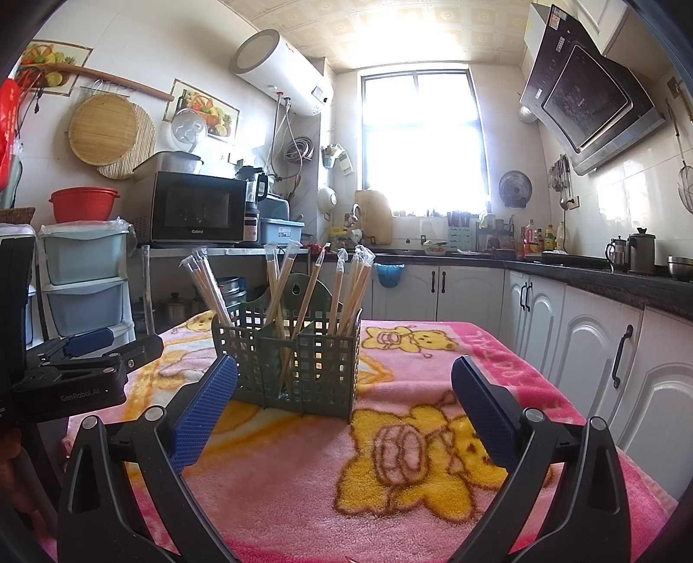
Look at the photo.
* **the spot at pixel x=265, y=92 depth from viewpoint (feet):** 5
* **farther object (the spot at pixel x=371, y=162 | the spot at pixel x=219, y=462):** spot at pixel x=371, y=162
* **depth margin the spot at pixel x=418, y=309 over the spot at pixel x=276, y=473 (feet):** 5
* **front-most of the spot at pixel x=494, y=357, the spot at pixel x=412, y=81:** spot at pixel x=494, y=357
